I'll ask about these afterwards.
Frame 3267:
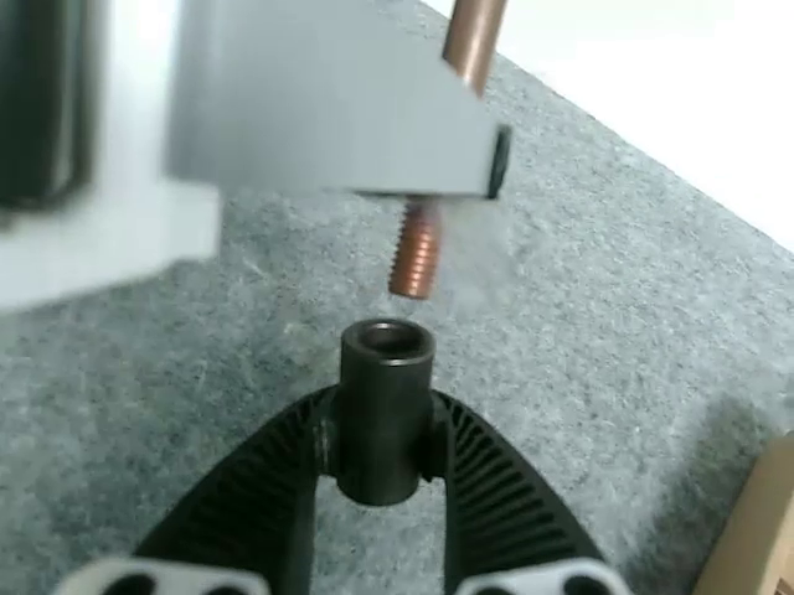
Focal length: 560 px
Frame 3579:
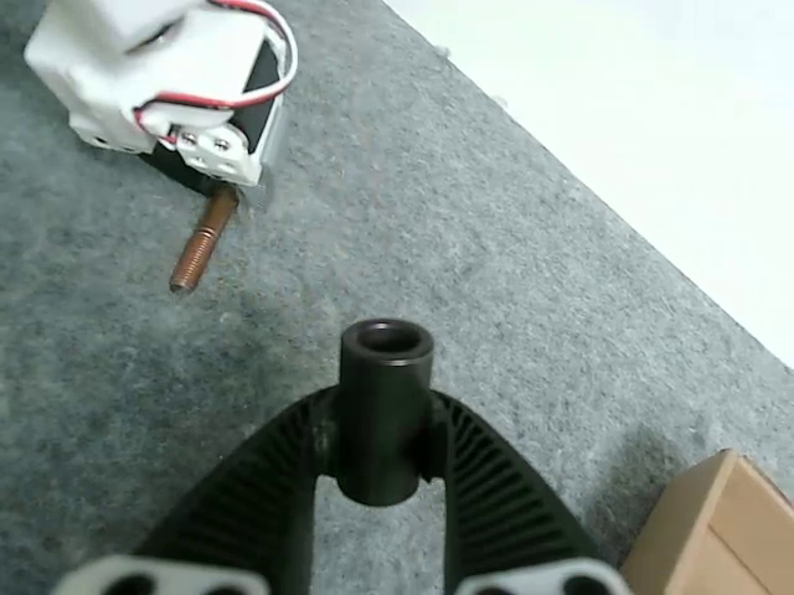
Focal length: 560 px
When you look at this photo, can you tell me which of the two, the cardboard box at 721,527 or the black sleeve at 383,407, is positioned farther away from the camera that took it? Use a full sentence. Depth comparison of the cardboard box at 721,527 and the black sleeve at 383,407: the farther is the cardboard box.
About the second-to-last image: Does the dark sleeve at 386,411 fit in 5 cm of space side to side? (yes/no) Yes
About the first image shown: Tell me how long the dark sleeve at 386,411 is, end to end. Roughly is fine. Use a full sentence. Based on the photo, the length of the dark sleeve at 386,411 is estimated at 4 cm.
